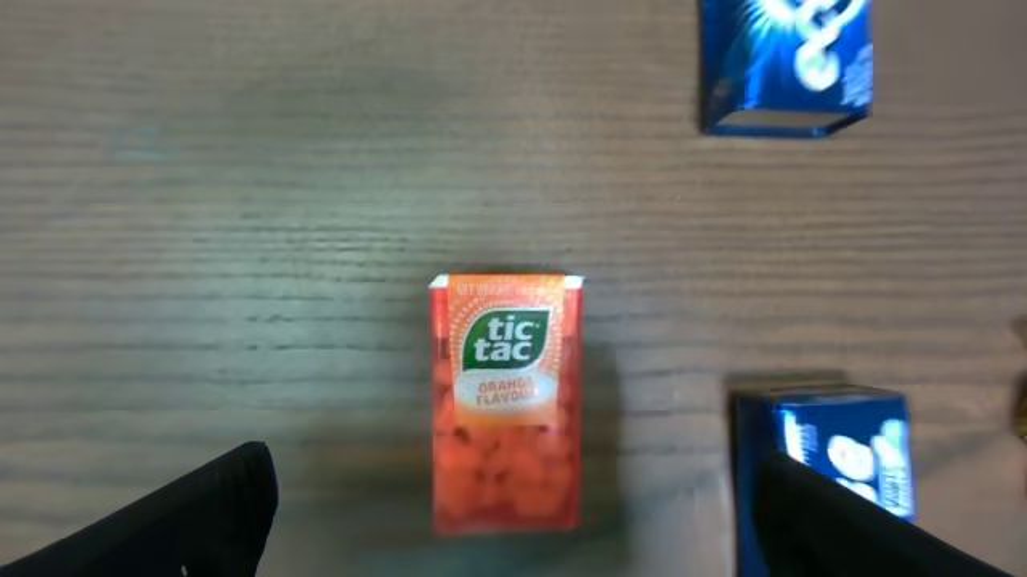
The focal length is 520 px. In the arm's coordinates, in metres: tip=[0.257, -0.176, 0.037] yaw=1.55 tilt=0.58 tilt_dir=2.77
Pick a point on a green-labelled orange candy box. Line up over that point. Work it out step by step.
Green-labelled orange candy box: pixel (506, 403)
Where the gripper would land: (485, 450)
Offset right in the image ≈ 0.005 m
Offset up in the image ≈ 0.011 m
Image right, in the arm's axes = (cos(yaw), sin(yaw)) = (cos(1.55), sin(1.55)) = (0.021, 1.000)
Image up, in the arm's axes = (-sin(yaw), cos(yaw)) = (-1.000, 0.021)
Move = offset right · image right + offset up · image up = 0.005 · (0.021, 1.000) + 0.011 · (-1.000, 0.021) = (-0.011, 0.005) m
Goal = tip + move = (0.257, -0.176) + (-0.011, 0.005) = (0.246, -0.171) m
Distance to move = √((-0.011)² + 0.005²) = 0.012 m
Already lined up (within 0.02 m)? 0.012 < 0.02, so yes
